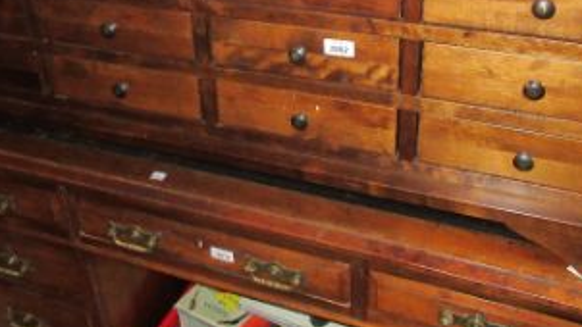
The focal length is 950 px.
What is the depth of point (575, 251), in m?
1.327
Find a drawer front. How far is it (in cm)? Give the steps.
Location: (216, 252)
Edges: (79, 216), (349, 289)
Size in the image = √((349 − 79)² + (289 − 216)²) = 280 px
Actual size ≈ 45.6 cm
Distance = focal length × actual size ÷ size in the image = 950 × 45.6 ÷ 280 = 154.7 cm
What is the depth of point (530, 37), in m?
1.217
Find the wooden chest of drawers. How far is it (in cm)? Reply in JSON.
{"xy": [249, 239], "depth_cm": 150.6}
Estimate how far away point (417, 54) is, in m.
1.286
